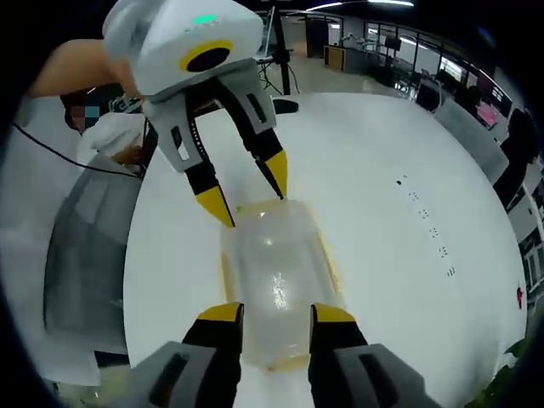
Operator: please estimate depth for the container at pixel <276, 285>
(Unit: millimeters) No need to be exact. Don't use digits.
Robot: two hundred thirty-one millimetres
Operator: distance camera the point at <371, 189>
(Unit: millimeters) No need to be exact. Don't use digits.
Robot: two hundred ninety-nine millimetres
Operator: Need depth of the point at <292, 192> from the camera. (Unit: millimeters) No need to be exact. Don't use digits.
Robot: three hundred ten millimetres
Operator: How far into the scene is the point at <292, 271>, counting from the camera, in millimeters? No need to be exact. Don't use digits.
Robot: two hundred thirty-nine millimetres
